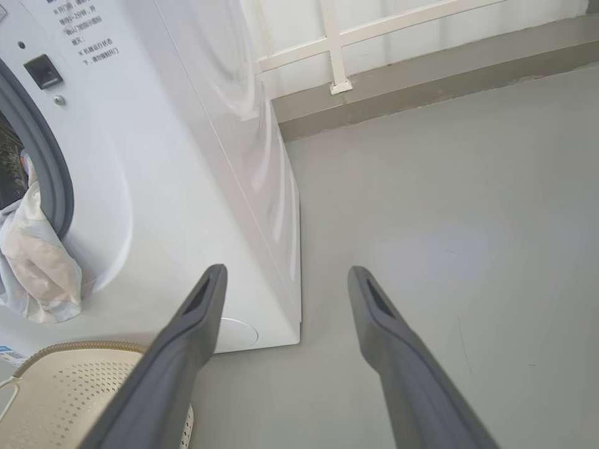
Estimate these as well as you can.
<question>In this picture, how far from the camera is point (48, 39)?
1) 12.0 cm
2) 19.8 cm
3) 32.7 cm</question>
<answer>2)</answer>
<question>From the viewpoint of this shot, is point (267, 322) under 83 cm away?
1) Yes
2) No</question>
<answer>1)</answer>
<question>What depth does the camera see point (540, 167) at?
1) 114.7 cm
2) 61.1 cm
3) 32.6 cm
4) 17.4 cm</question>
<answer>2)</answer>
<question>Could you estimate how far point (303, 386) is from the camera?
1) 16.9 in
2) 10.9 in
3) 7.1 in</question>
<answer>1)</answer>
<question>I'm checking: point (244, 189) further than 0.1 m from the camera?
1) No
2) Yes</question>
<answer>2)</answer>
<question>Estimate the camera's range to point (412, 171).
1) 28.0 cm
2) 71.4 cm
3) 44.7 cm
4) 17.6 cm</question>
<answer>2)</answer>
